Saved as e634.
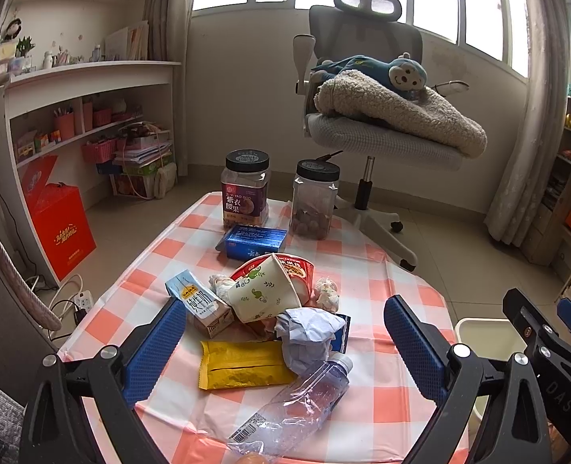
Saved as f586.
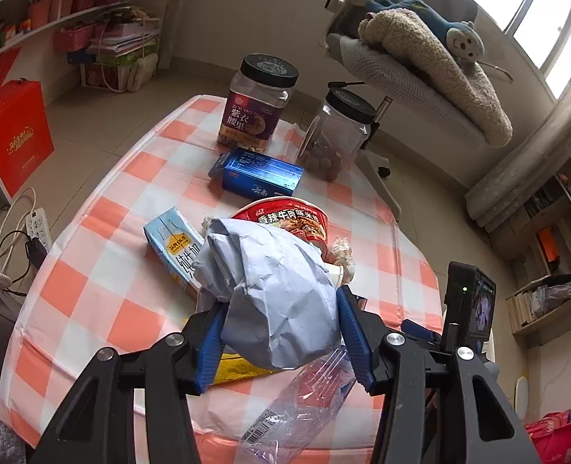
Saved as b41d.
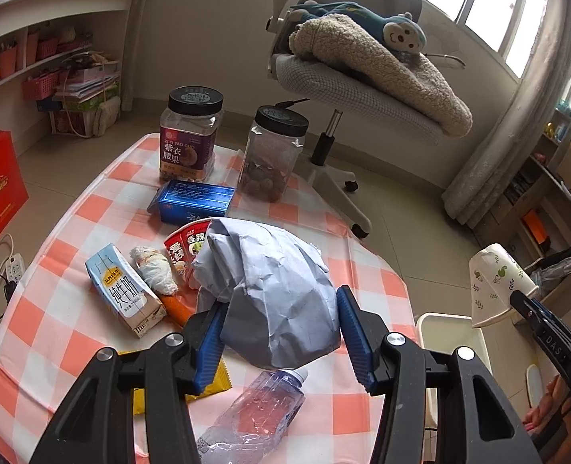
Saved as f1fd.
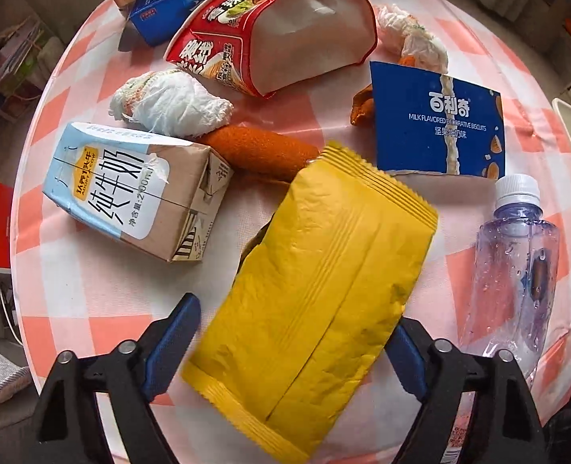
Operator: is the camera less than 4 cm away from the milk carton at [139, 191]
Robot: No.
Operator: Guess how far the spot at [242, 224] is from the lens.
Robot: 11.9 cm.
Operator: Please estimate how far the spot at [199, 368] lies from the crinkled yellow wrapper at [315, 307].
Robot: 6.0 cm.
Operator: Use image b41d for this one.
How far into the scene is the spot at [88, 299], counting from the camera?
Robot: 23.4 cm.
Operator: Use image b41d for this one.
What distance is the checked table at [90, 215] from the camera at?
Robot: 31.6 cm.
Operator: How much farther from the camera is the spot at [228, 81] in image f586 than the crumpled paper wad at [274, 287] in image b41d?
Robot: 102.8 cm.
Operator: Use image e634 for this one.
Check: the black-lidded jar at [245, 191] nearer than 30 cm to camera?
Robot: No.
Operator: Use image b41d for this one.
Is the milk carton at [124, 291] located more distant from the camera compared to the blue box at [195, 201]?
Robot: No.
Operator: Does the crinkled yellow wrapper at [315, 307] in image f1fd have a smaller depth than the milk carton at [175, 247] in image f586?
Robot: Yes.
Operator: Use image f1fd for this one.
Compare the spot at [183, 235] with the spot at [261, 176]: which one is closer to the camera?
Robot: The spot at [183, 235].
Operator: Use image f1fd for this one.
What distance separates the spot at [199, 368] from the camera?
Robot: 9.4 cm.
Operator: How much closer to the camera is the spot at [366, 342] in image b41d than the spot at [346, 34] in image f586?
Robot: 49.9 cm.
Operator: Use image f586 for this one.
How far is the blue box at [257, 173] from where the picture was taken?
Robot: 34.9 cm.
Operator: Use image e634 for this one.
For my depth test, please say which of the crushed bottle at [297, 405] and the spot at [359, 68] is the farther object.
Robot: The spot at [359, 68].
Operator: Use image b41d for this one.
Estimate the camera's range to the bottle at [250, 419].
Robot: 21.1 cm.
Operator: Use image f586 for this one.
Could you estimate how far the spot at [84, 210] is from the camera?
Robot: 26.0 cm.
